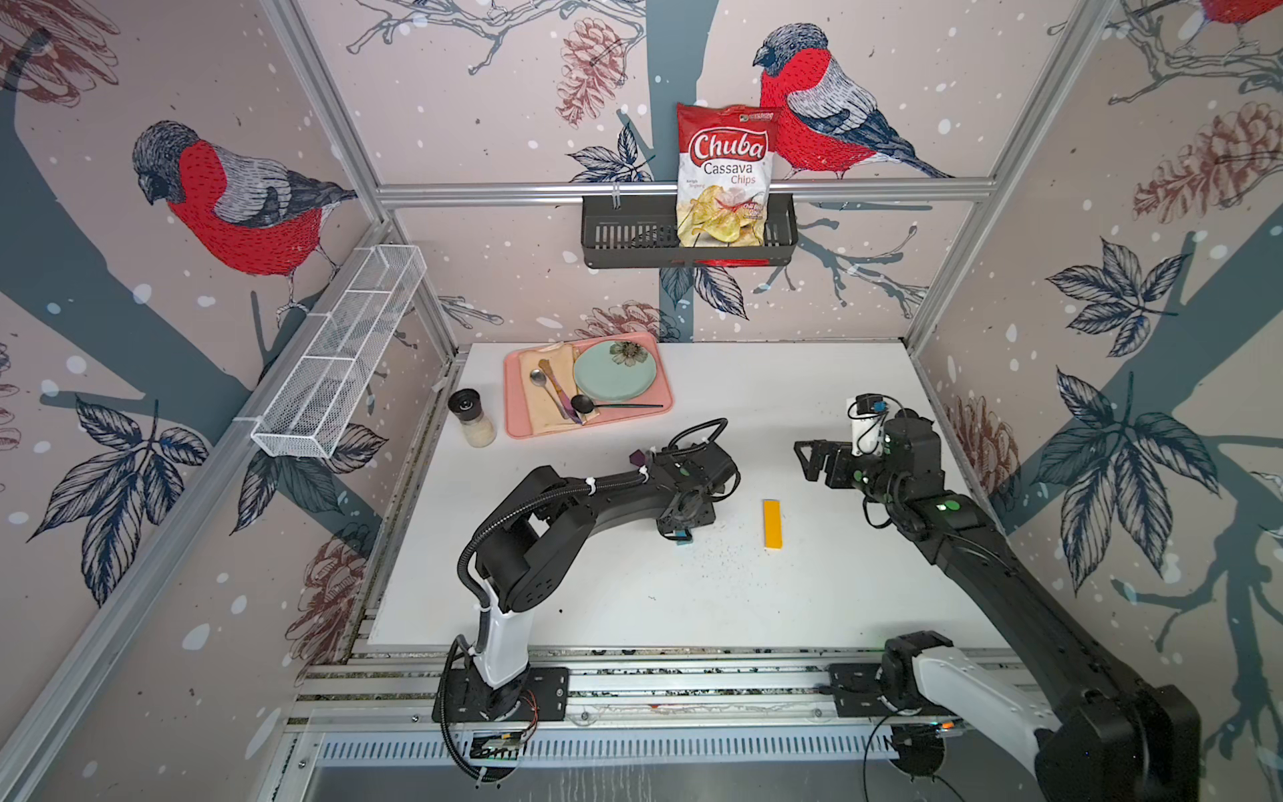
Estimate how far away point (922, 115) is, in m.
0.867
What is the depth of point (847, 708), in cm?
72.8
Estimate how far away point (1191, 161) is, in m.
0.614
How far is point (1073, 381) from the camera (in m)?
0.798
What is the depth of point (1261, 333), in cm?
55.5
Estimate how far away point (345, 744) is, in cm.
71.5
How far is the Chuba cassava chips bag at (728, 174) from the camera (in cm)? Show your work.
Actual size ≈ 24.0 cm
Edge pixels: (728, 102), (728, 245)
Size in pixels = 245 - 102 = 143 px
Focal length ≈ 490 px
Distance from the camera = focal length × actual size / size in pixels = 490 × 24.0 / 143 = 82.2 cm
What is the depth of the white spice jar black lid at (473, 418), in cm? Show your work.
Actual size ≈ 14.2 cm
Edge pixels: (457, 389), (489, 446)
Size in pixels = √((489 - 457)² + (446 - 389)²) = 65 px
Distance from the camera = focal length × actual size / size in pixels = 490 × 14.2 / 65 = 107.0 cm
